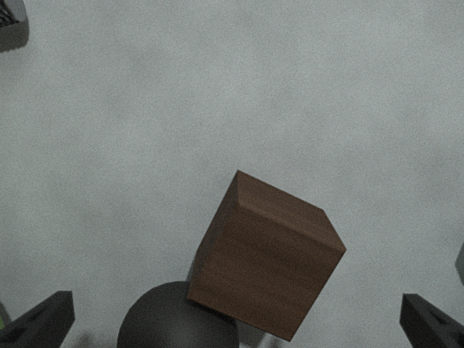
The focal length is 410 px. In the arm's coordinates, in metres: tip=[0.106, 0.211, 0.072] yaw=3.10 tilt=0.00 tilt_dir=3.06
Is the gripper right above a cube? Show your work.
Cube: at (264, 257)
Going straight down, the gripper lands at: (236, 230)
Error right in the picture ≈ 0.010 m
Error up in the picture ≈ -0.012 m
Picture right, in the arm's axes = (cos(yaw), sin(yaw)) = (cos(3.10), sin(3.10)) = (-0.999, 0.042)
Picture up, in the arm's axes = (-sin(yaw), cos(yaw)) = (-0.042, -0.999)
Move = error right × picture right + error up × picture up = 0.010 × (-0.999, 0.042) + (-0.012) × (-0.042, -0.999) = (-0.009, 0.012) m
Goal = tip + move = (0.106, 0.211) + (-0.009, 0.012) = (0.097, 0.223) m
Distance to move = √((-0.009)² + 0.012²) = 0.015 m
Lined up (within 0.02 m)? 0.015 < 0.02, so yes
